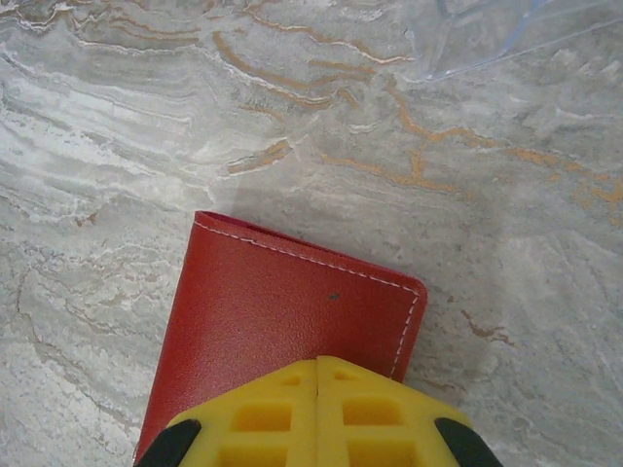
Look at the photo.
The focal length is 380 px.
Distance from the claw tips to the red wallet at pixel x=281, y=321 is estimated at two centimetres.
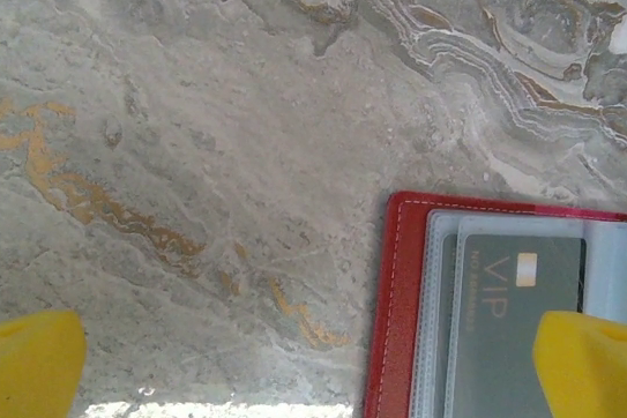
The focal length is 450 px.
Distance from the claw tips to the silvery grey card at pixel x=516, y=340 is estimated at eleven centimetres.
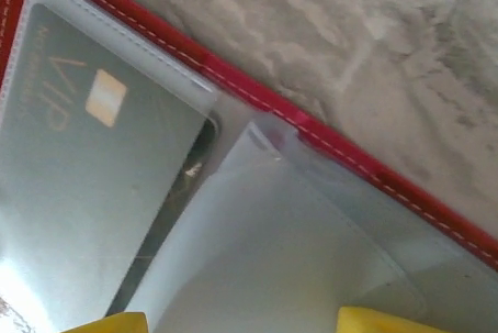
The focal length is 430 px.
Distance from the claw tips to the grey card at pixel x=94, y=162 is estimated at six centimetres.
